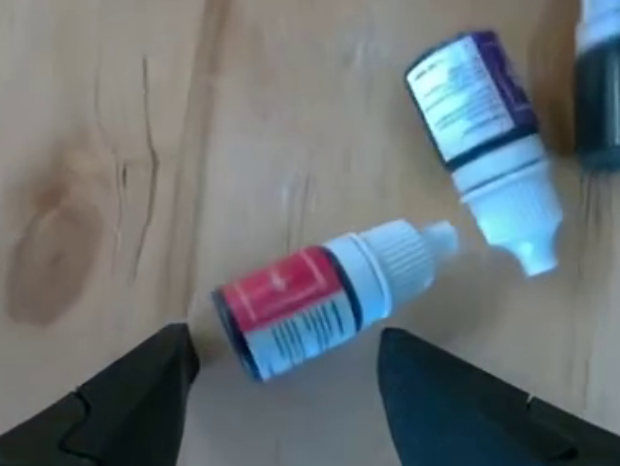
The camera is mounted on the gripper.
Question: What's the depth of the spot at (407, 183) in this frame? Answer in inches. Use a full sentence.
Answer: The range from the camera to the spot at (407, 183) is 4.5 in.

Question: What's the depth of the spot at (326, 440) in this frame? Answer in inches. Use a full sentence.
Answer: The range from the camera to the spot at (326, 440) is 4.1 in.

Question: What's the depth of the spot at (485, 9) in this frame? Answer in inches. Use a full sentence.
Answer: The range from the camera to the spot at (485, 9) is 4.9 in.

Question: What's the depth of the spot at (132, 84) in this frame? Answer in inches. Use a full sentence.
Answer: The range from the camera to the spot at (132, 84) is 4.3 in.

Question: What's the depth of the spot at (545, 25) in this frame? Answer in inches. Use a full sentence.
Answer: The range from the camera to the spot at (545, 25) is 5.0 in.

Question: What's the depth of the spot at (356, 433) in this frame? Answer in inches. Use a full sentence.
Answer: The range from the camera to the spot at (356, 433) is 4.1 in.

